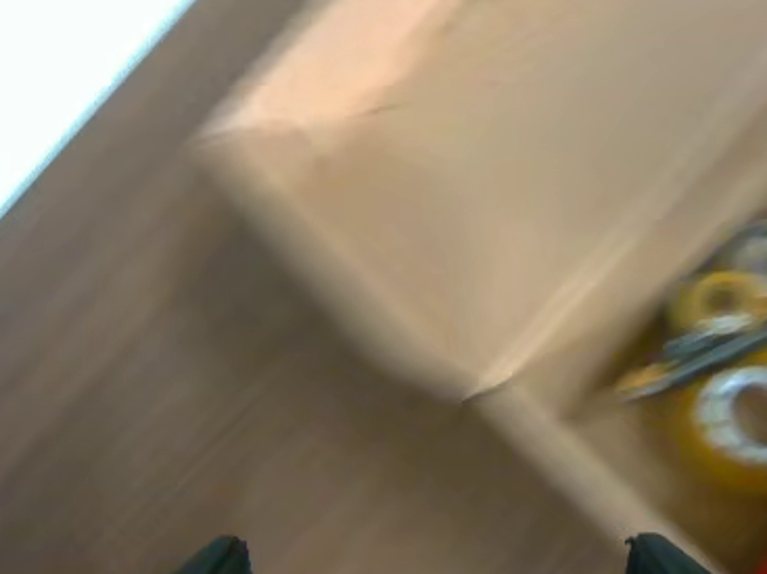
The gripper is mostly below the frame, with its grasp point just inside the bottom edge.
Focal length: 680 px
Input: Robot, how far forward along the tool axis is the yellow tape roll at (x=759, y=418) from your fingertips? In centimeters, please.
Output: ~13.8 centimeters.
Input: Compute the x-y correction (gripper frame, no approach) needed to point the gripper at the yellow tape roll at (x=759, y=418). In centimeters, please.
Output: Right: 11.6 centimeters and down: 6.6 centimeters.
